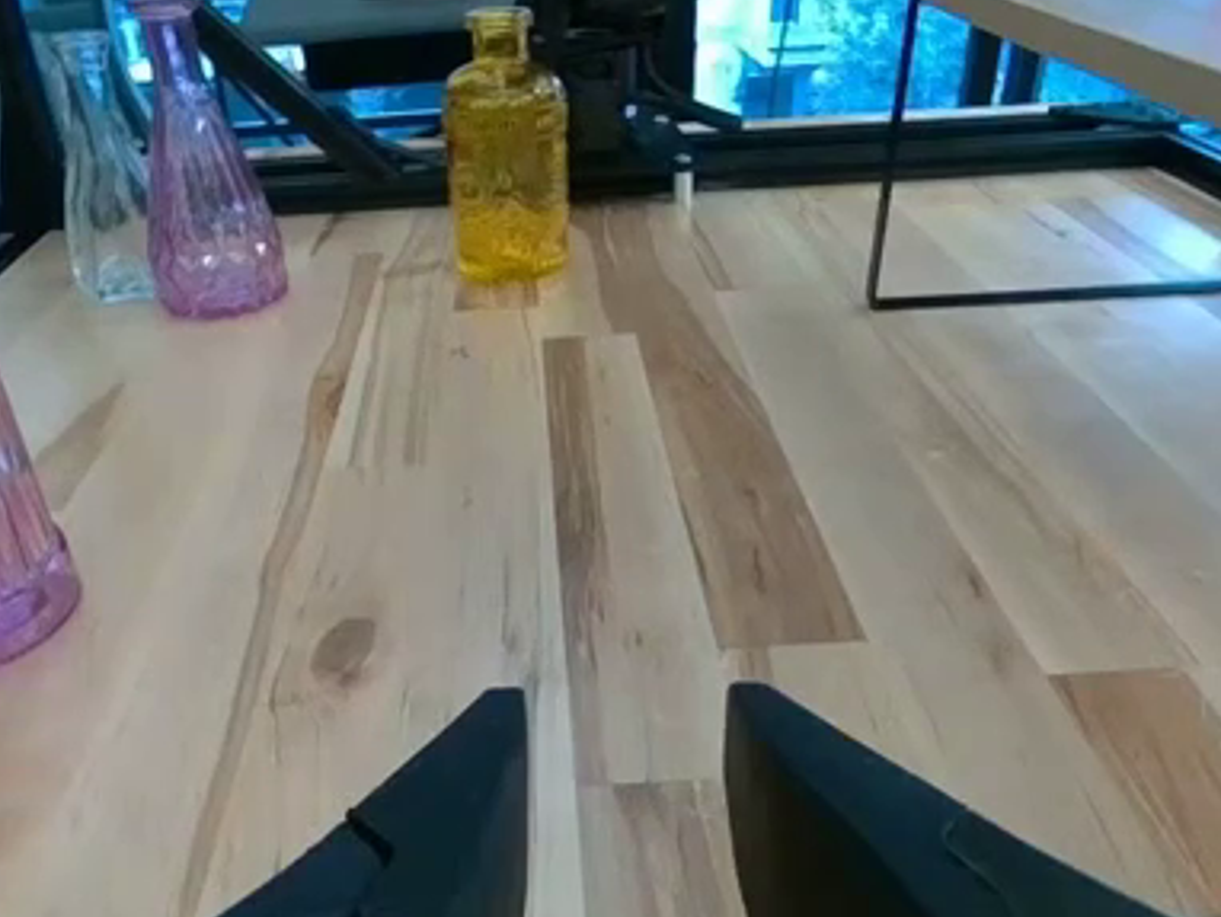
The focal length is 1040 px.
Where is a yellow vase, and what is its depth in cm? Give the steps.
Location: (506, 103)
Edge pixels: (449, 146), (564, 141)
Apparent span = √((564 − 449)² + (146 − 141)²) = 115 px
Physical span ≈ 5.8 cm
Distance from the camera = focal length × physical span / apparent span = 1040 × 5.8 / 115 = 52.5 cm
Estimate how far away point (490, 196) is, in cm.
53.6
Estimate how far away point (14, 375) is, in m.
0.489
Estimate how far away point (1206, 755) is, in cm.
26.0
